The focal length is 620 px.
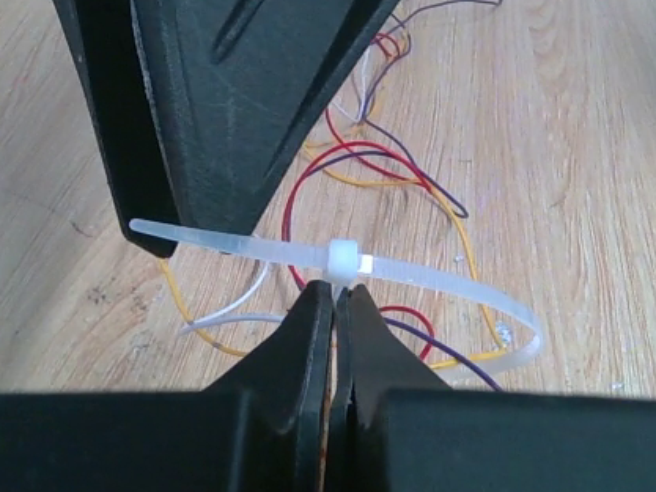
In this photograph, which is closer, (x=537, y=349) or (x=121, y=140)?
(x=121, y=140)

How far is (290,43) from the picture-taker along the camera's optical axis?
0.125 meters

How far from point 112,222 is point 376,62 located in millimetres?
208

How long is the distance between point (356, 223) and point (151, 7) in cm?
21.8

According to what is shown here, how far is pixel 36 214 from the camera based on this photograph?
0.310 meters

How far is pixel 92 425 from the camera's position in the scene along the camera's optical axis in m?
0.034

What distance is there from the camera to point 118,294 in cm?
28.3

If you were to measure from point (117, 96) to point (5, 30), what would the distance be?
0.333m

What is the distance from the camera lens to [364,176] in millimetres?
341

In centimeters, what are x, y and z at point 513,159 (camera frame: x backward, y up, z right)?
(-35.8, 5.1, 10.9)

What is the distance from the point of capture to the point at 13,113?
1.174ft

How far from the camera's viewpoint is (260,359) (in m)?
0.095

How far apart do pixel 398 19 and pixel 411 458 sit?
45.5cm

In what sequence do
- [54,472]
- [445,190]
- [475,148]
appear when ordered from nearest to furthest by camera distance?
[54,472], [445,190], [475,148]

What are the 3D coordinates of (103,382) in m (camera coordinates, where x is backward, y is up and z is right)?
(-0.255, -0.056, -0.093)

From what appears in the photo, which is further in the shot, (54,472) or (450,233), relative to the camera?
(450,233)

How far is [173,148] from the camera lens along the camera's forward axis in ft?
0.375

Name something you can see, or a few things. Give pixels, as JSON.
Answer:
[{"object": "whitish zip tie", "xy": [427, 277]}, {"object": "wires", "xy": [372, 157]}]
